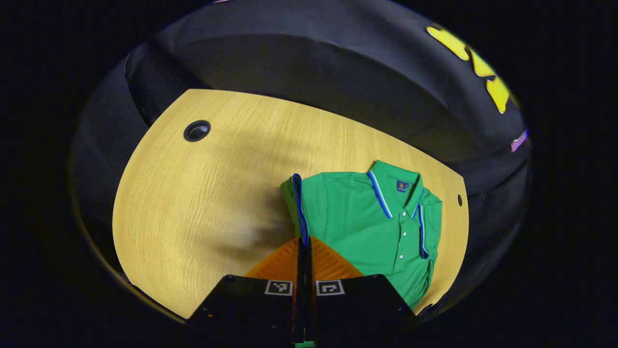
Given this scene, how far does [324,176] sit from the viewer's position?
0.763 feet

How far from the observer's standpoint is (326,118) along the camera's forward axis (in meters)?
0.288

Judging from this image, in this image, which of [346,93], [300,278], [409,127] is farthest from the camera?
[409,127]

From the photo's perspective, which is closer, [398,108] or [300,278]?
[300,278]

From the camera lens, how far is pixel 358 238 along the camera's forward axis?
0.206 meters

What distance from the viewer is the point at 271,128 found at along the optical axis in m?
0.245

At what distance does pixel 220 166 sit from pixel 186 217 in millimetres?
98

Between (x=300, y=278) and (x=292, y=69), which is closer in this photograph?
(x=300, y=278)

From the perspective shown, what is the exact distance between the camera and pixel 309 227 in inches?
7.71

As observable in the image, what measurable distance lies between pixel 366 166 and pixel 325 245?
19.3 centimetres

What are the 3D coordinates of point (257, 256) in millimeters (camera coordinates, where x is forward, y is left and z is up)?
(164, 63, -113)

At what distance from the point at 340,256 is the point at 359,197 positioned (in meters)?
0.148

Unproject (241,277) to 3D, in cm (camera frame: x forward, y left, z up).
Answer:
(6.8, 3.9, -6.7)

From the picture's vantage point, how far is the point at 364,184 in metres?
0.249

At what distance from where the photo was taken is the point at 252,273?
0.081 m

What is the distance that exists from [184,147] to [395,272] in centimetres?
44.0

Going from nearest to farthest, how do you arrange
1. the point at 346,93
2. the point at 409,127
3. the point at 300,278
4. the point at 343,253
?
the point at 300,278, the point at 343,253, the point at 346,93, the point at 409,127

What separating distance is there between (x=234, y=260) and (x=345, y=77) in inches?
13.79

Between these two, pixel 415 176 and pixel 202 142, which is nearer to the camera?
pixel 202 142

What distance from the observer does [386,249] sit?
0.210 metres

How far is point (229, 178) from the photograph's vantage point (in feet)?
0.643

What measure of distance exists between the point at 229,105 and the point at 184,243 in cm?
28.0

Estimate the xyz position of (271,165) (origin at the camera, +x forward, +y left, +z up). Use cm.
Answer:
(22.0, 5.2, 2.1)
